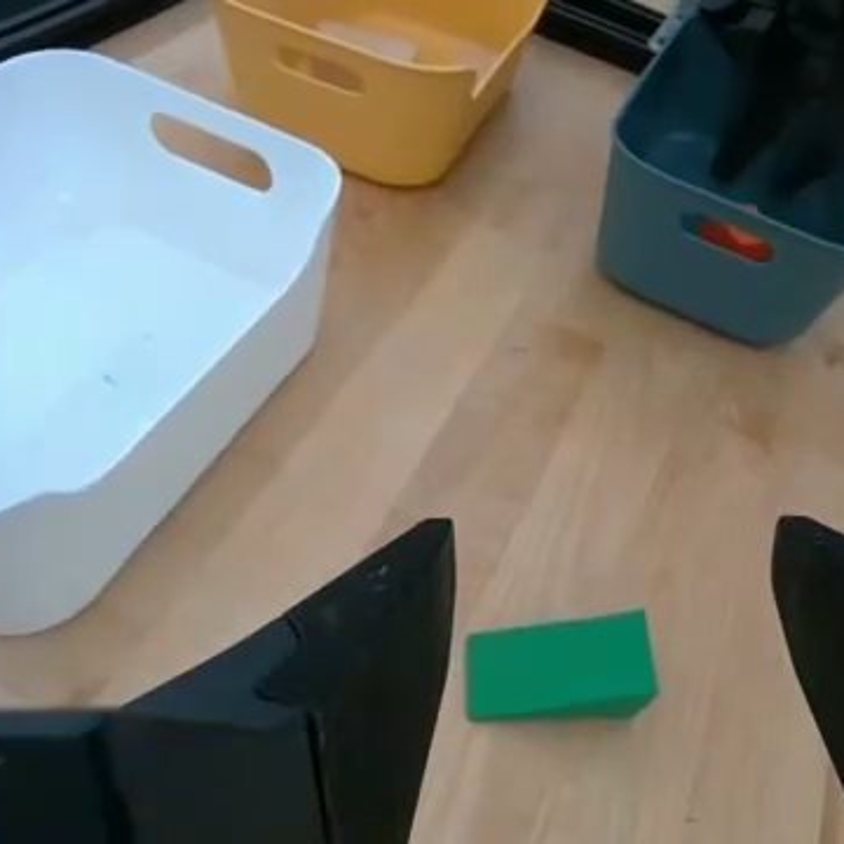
What distance along the pointing axis separates the jaws from the white bin located at x=17, y=352 in centimeters? About 19.3cm.
To aim at the green block located at x=561, y=669, must I shift up or down in what my camera sees? Down, in its own frame.
how far in front of the tool tip is the green block located at x=561, y=669, along the approach
[centimeters] About 11.8cm along the axis.
To center the gripper on the white bin located at x=17, y=352, go left or right? Pretty sure it's left.
What's the lateral misalignment of the green block located at x=561, y=669 relative to the jaws in centimeters? 0.3cm to the left to line up with the green block located at x=561, y=669.
